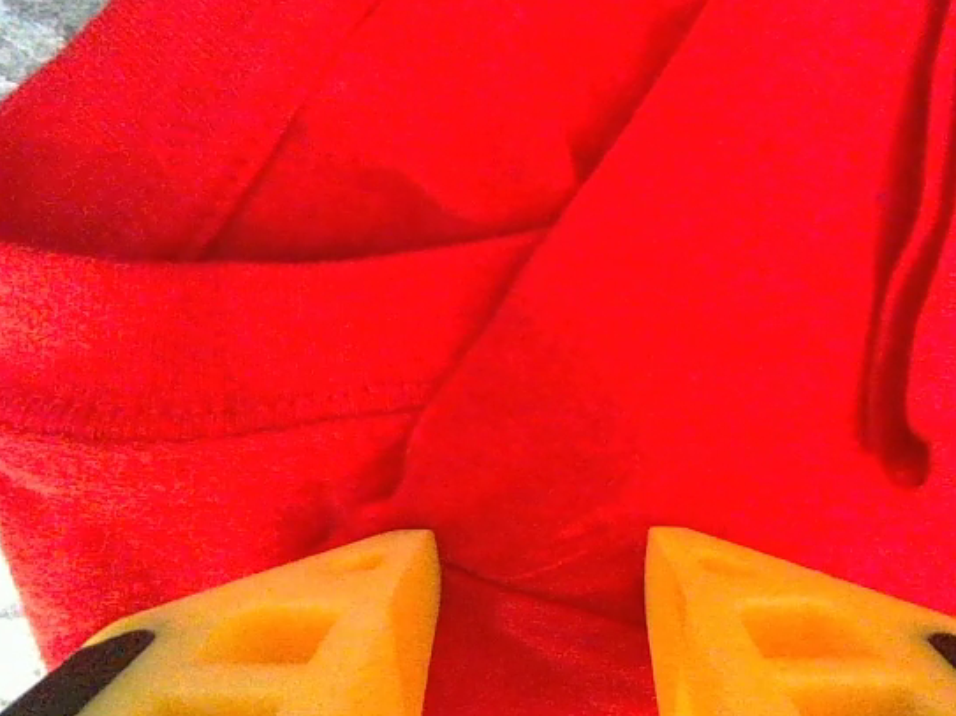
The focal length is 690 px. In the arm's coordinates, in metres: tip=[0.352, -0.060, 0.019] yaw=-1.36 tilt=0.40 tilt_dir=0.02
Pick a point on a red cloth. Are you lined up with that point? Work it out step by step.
Red cloth: pixel (537, 226)
Going straight down, the gripper lands at: (537, 566)
Offset right in the image ≈ -0.001 m
Offset up in the image ≈ 0.045 m
Image right, in the arm's axes = (cos(yaw), sin(yaw)) = (cos(-1.36), sin(-1.36)) = (0.209, -0.978)
Image up, in the arm's axes = (-sin(yaw), cos(yaw)) = (0.978, 0.209)
Move = offset right * image right + offset up * image up = -0.001 * (0.209, -0.978) + 0.045 * (0.978, 0.209) = (0.044, 0.010) m
Goal = tip + move = (0.352, -0.060) + (0.044, 0.010) = (0.396, -0.050) m
Length of the move = sqrt(0.044^2 + 0.010^2) = 0.045 m
Lined up (within 0.02 m)? 0.045 >= 0.02, so no
